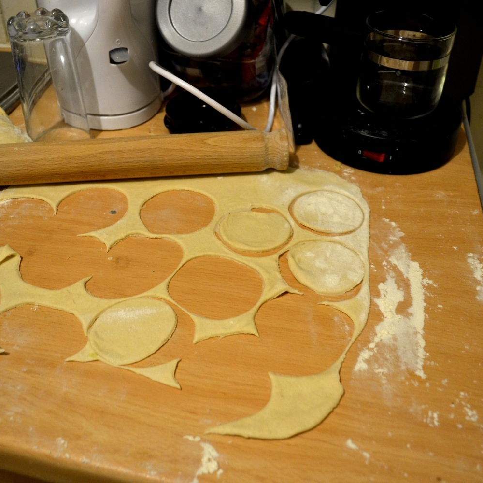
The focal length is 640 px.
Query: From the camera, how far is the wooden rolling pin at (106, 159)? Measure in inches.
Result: 26.0 inches
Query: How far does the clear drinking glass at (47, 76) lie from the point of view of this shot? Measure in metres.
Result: 0.756 metres
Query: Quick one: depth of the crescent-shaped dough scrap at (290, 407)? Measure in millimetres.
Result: 477 millimetres
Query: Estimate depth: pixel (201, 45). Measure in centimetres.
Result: 70.9 centimetres
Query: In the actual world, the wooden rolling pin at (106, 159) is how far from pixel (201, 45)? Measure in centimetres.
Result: 17.2 centimetres
